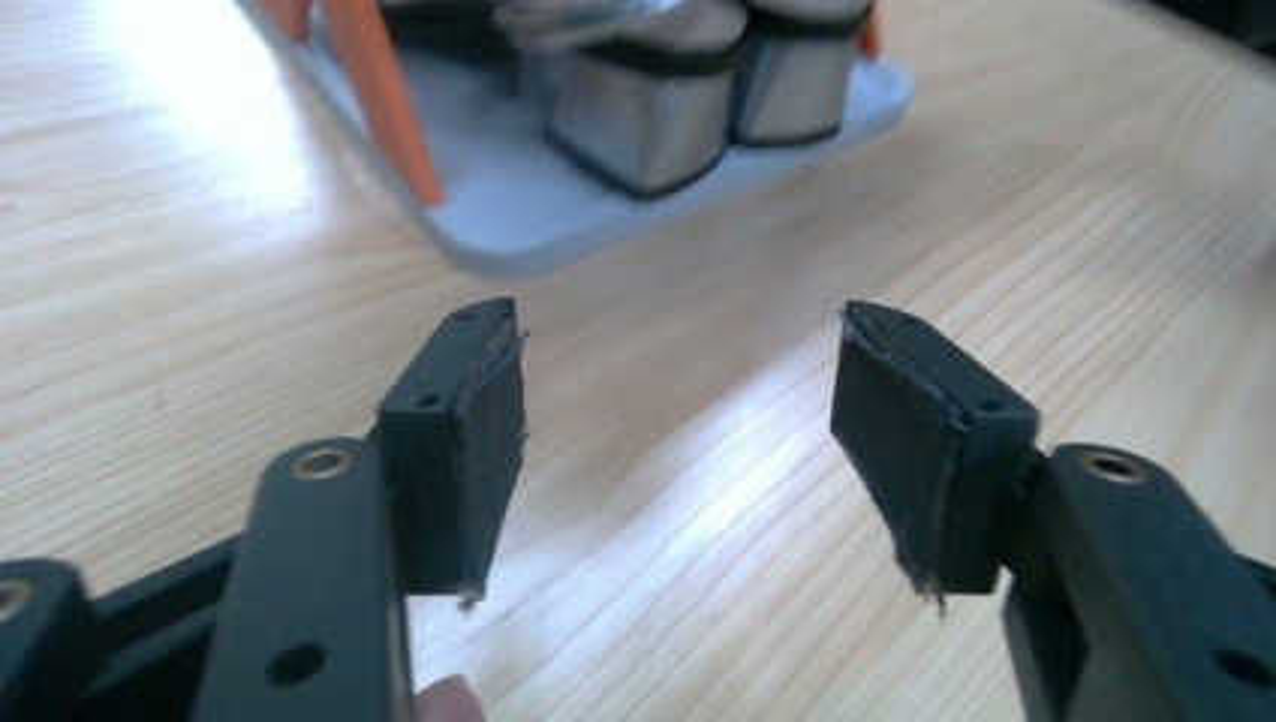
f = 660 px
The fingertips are 7.3cm off the tabletop.
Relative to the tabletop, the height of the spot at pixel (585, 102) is 3.5cm.
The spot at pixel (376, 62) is 4.7cm above the tabletop.
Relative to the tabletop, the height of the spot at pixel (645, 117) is 4.0cm.
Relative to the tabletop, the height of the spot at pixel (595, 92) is 4.0cm.
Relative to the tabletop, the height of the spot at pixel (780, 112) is 2.9cm.
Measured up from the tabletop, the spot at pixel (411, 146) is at 2.8cm.
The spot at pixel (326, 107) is 0.0cm above the tabletop.
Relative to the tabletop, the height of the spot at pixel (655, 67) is 5.6cm.
